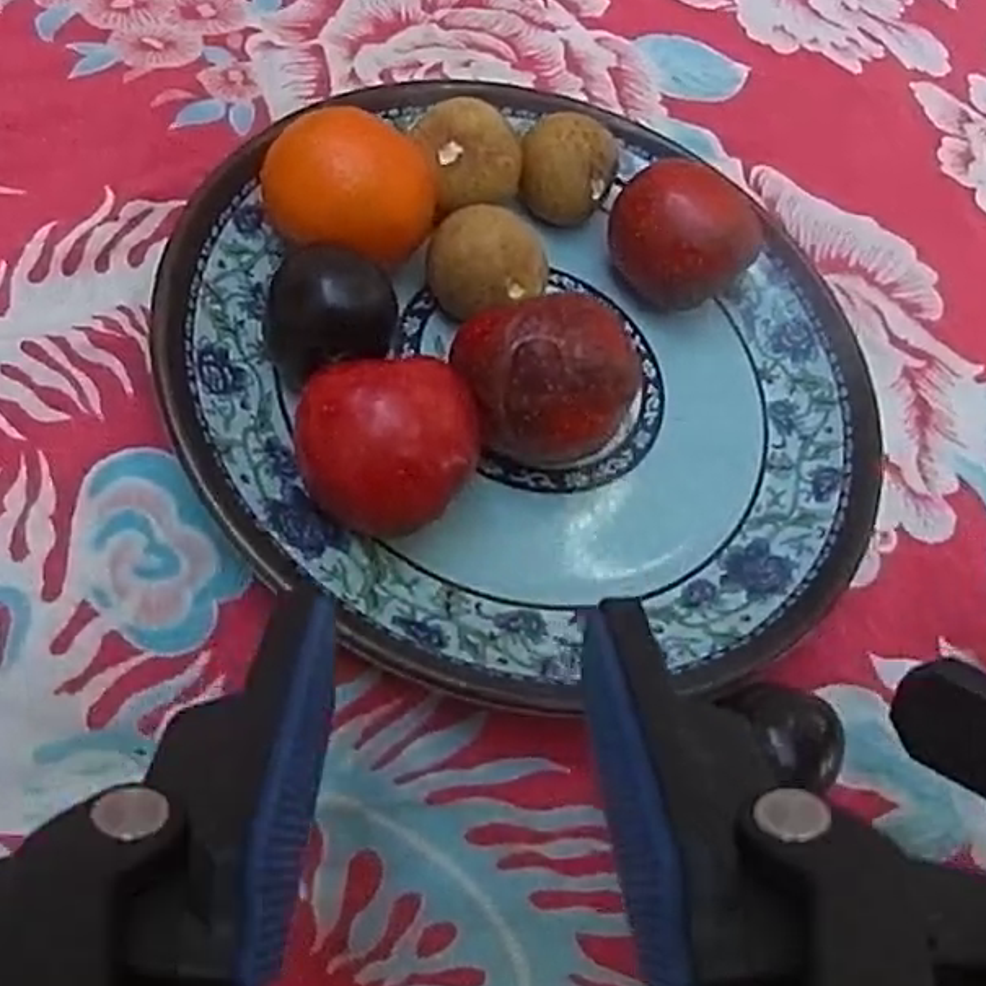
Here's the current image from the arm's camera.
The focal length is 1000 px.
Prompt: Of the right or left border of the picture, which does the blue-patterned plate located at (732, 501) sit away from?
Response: left

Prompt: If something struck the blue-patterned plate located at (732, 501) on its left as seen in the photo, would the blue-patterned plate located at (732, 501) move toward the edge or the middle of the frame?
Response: the edge

